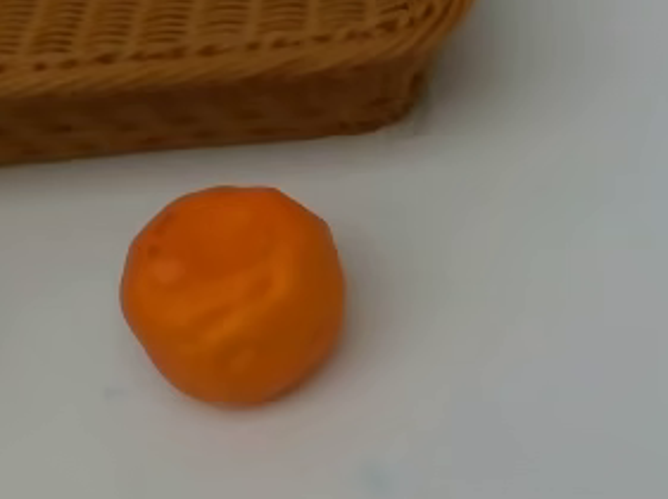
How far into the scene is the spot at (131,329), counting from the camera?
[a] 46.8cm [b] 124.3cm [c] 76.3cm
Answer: a
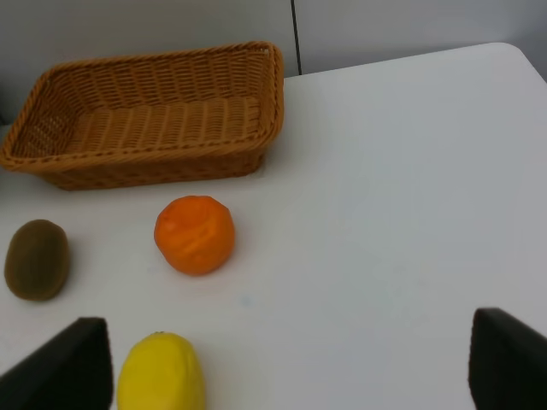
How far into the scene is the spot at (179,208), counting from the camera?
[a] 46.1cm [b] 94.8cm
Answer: a
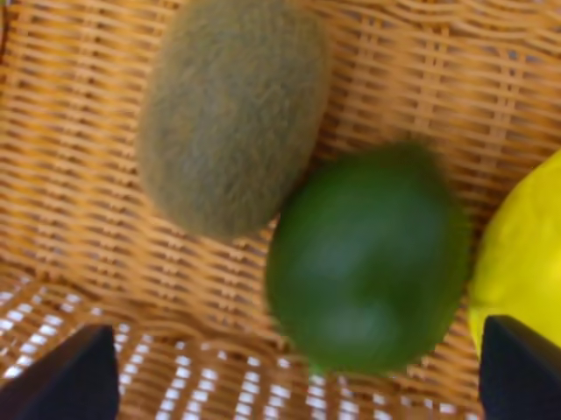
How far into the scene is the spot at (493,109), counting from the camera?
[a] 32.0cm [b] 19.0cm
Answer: b
